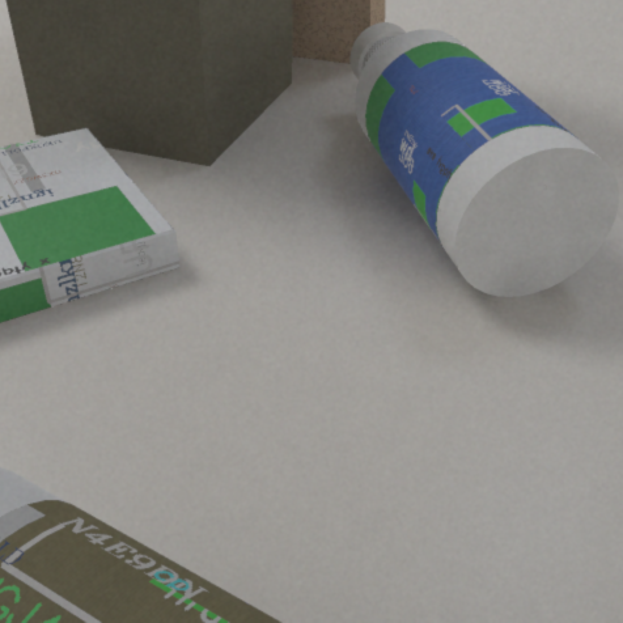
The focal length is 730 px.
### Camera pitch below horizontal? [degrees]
38°

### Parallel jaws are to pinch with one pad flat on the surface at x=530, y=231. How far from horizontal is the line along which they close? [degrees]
0°

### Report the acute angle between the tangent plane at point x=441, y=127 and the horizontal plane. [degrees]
46°

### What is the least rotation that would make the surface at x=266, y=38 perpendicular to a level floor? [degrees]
0°

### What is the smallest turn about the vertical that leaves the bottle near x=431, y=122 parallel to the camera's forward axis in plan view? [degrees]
15°

